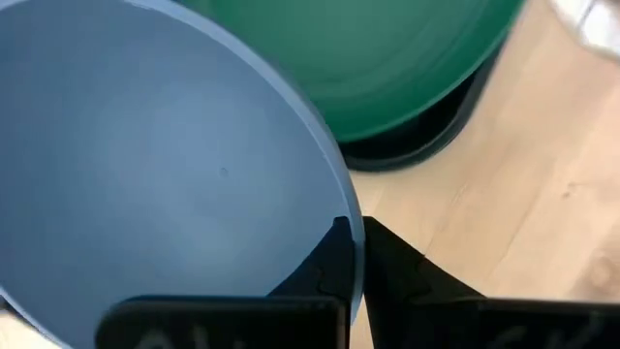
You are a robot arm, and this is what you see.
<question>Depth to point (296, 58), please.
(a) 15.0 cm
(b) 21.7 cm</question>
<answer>(b)</answer>
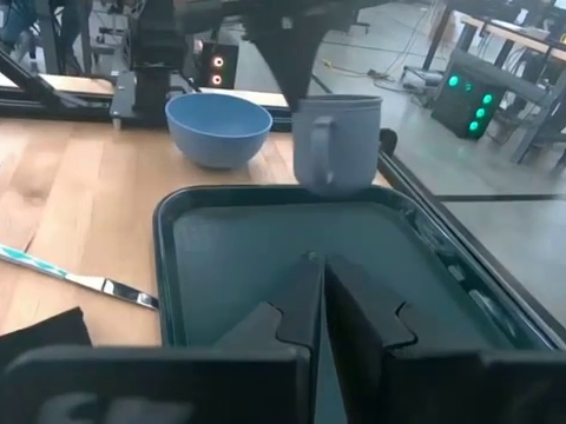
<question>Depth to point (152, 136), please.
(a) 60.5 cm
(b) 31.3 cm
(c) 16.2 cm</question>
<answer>(a)</answer>
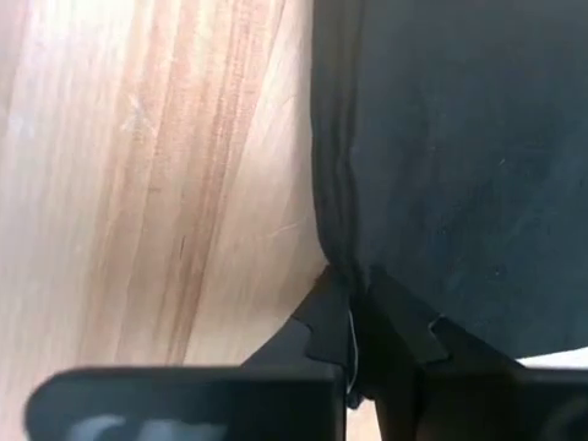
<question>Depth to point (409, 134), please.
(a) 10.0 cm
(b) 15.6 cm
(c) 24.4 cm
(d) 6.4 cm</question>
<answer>(a)</answer>
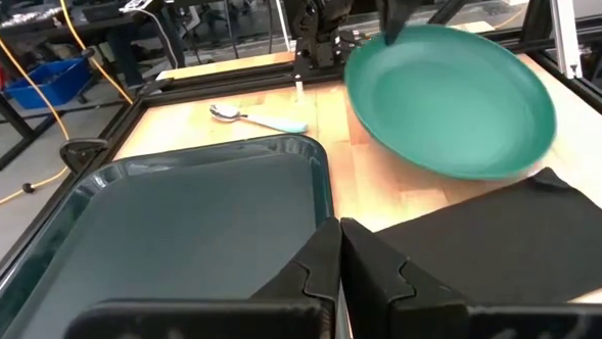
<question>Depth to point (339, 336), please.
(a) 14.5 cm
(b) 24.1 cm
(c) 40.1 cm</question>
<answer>(b)</answer>
